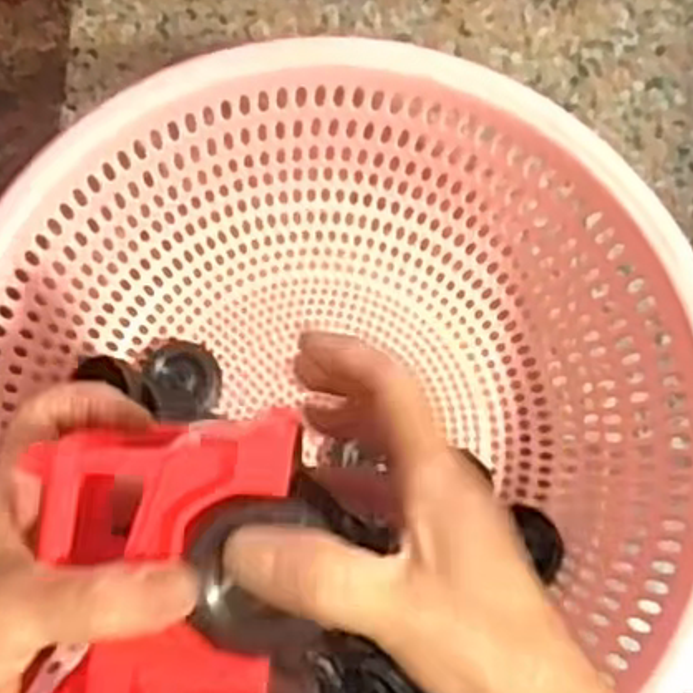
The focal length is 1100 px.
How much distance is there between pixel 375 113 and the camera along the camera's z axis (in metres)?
0.61

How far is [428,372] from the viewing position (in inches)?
27.49

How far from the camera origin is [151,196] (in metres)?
0.63

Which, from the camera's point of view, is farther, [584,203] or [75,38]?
[75,38]

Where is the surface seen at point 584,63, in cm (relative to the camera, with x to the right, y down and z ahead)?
(15.6, -18.6, 72.4)

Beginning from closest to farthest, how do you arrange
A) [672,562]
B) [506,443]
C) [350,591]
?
[350,591]
[672,562]
[506,443]

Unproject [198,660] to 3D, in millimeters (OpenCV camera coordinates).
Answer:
(-47, 98, 350)

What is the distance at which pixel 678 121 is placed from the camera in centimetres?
72.1

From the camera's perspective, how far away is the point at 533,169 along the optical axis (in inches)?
23.98

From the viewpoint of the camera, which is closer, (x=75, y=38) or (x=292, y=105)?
(x=292, y=105)

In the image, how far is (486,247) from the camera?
677mm

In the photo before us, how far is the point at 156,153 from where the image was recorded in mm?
601

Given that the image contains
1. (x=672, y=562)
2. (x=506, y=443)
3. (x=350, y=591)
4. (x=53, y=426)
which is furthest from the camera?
(x=506, y=443)

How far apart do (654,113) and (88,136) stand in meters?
0.37

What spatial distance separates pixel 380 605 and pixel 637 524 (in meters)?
0.30

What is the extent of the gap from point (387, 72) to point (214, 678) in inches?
13.39

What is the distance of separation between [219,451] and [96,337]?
331 mm

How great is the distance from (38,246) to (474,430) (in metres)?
0.29

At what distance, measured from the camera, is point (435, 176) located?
25.62 inches

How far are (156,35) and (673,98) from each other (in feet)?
1.12

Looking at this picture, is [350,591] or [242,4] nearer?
[350,591]

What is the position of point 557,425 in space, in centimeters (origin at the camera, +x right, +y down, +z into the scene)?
(12.5, 4.6, 67.4)

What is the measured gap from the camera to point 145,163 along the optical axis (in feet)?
1.96
